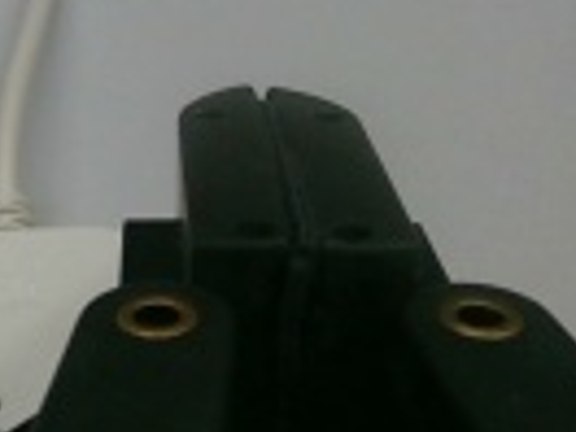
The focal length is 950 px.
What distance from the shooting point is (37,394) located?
0.18 meters

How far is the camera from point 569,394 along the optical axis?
0.231ft

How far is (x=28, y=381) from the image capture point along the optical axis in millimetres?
180

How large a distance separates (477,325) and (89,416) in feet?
0.11

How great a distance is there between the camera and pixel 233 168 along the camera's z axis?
9.5cm

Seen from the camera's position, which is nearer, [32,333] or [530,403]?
[530,403]

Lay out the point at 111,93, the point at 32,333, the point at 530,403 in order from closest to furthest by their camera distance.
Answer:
the point at 530,403 → the point at 32,333 → the point at 111,93

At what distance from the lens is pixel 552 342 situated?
77mm

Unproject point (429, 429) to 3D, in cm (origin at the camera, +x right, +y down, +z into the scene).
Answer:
(1.1, 1.6, 7.4)

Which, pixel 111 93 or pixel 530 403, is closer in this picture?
pixel 530 403

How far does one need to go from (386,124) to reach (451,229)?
39mm

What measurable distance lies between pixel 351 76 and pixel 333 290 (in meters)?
0.21

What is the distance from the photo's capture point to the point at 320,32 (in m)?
0.30

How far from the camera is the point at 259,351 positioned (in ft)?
0.28

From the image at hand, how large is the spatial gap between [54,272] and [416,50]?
0.15 m

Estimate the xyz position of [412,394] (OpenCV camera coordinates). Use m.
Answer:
(0.010, 0.014, 0.077)

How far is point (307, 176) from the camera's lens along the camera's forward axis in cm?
9.3

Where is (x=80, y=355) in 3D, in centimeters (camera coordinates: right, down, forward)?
(-1.6, 1.1, 7.1)

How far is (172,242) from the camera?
9.3 centimetres

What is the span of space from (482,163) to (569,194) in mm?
25

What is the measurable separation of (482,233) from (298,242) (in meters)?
0.18

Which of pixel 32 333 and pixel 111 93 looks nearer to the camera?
pixel 32 333

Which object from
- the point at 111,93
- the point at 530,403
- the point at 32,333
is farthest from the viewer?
the point at 111,93
